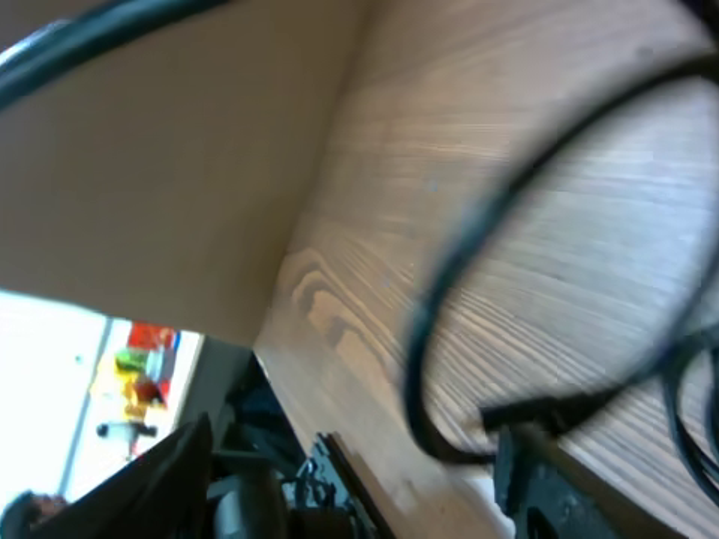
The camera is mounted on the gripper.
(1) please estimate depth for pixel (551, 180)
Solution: Around 384 millimetres.
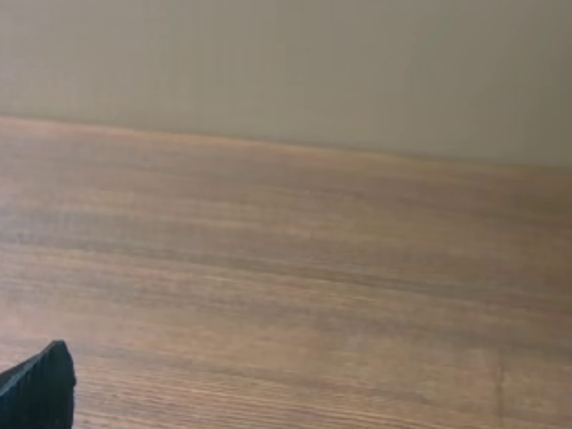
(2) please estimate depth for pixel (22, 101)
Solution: Around 693 millimetres.
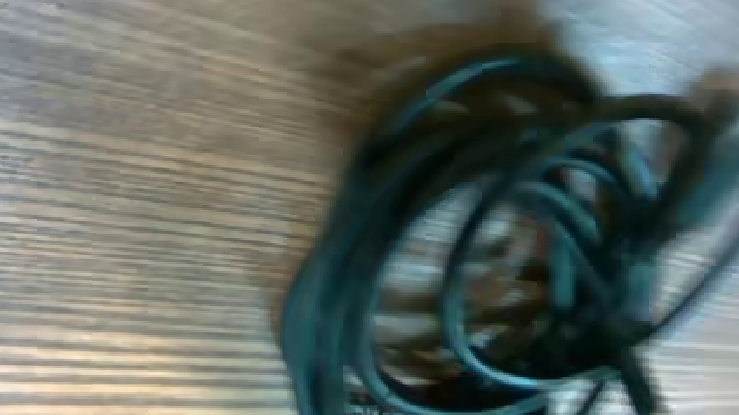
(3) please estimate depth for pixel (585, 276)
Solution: Around 150 millimetres.
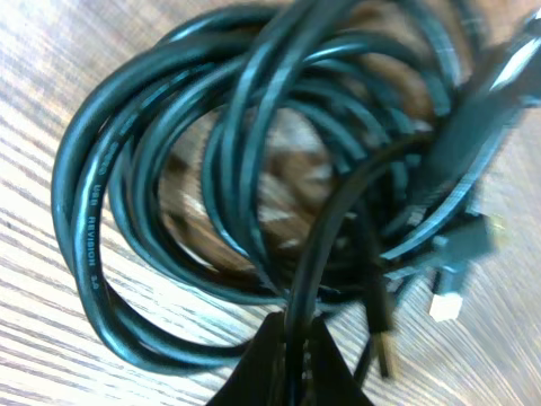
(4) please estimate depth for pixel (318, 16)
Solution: Around 86 millimetres.
